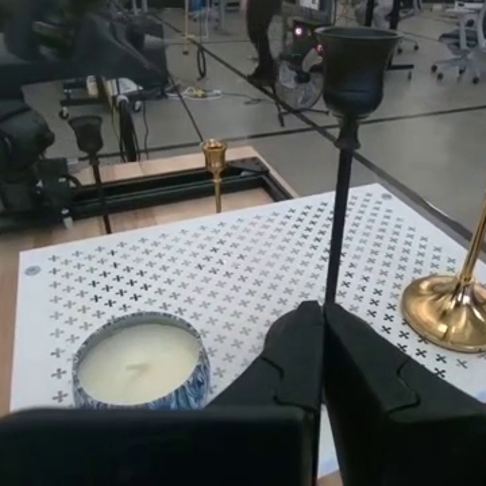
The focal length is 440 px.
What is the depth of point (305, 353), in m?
0.08
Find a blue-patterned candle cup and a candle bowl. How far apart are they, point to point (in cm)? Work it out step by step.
Blue-patterned candle cup: pixel (139, 362), depth ≈ 20.1 cm
Candle bowl: pixel (188, 396), depth ≈ 19.1 cm
Gap across the image ≈ 2.7 cm
Depth gap = 20.1 − 19.1 = 1.0 cm
Total distance = √(gap across the image² + depth gap²) = √(2.7² + 1.0²) = 2.9 cm
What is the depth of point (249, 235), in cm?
35.1
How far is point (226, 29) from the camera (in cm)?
491.7
